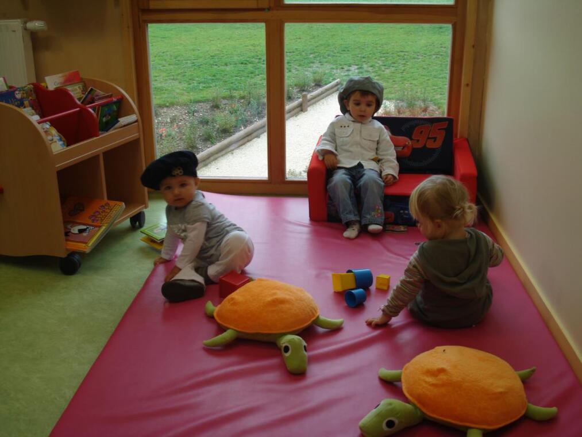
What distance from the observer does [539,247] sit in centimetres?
250

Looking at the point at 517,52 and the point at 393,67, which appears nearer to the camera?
the point at 517,52

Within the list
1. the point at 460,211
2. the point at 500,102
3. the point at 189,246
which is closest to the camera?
the point at 460,211

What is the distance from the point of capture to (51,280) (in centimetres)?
283

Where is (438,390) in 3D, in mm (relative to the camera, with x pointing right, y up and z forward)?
(422, -490, 1749)

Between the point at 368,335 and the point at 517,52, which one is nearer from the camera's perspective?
the point at 368,335

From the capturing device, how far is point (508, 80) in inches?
125

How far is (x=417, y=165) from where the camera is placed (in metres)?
3.73

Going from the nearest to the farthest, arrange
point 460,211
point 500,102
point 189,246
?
point 460,211
point 189,246
point 500,102

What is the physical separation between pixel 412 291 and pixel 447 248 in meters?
0.20

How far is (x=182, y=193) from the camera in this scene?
2.56 m

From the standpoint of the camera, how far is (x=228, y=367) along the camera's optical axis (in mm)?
2033

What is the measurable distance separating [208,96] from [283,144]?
59 cm

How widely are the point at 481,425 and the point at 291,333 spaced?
73 cm

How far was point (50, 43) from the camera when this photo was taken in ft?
12.9

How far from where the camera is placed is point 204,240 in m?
2.65

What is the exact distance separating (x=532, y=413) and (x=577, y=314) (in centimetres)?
46

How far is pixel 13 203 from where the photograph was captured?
112 inches

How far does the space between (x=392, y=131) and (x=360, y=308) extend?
5.39 ft

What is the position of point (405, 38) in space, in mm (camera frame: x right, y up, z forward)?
(716, 1129, 3836)

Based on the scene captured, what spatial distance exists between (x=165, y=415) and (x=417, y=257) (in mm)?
983

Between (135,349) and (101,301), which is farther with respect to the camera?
(101,301)

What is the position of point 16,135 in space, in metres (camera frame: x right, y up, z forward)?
(-1.22, 0.37, 2.72)
